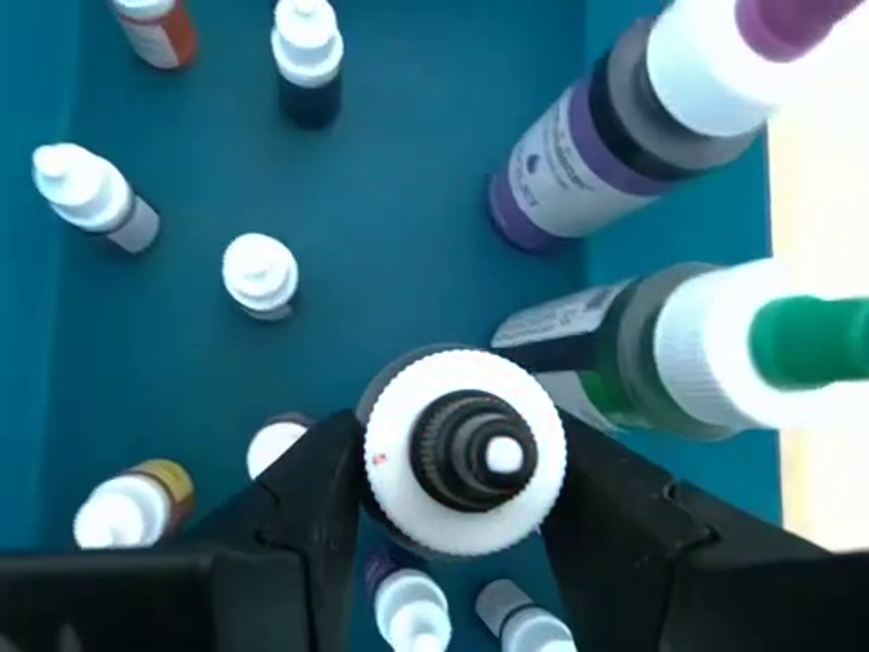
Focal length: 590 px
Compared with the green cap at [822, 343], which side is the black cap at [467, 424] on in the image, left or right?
left
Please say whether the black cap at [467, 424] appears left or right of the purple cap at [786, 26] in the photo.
left
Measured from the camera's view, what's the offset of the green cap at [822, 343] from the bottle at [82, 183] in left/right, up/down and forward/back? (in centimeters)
right 12.8, down 3.5, back 5.2
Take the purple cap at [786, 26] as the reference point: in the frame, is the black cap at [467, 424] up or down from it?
down
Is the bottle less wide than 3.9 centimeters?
yes
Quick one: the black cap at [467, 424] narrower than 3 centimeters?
yes
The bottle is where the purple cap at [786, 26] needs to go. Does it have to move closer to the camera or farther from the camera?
farther
